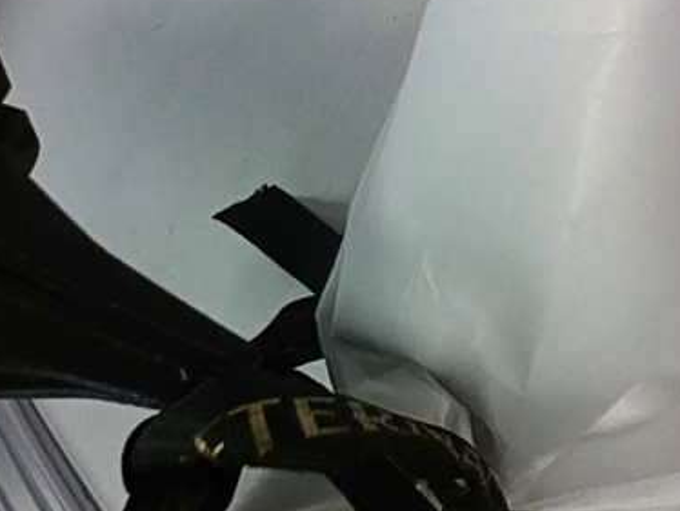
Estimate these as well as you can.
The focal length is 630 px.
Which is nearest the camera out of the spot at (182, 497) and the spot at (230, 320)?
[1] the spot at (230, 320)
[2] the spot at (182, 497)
[2]
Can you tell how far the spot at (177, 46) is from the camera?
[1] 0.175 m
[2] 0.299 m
[2]
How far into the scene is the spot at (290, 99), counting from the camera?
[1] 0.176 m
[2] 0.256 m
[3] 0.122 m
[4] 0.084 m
[2]
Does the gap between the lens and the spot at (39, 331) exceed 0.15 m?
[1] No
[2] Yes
[1]
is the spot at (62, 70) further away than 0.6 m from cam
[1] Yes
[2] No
[2]
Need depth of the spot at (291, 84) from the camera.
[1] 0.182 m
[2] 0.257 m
[2]
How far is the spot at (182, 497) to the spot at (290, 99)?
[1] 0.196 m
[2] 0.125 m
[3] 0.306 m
[1]
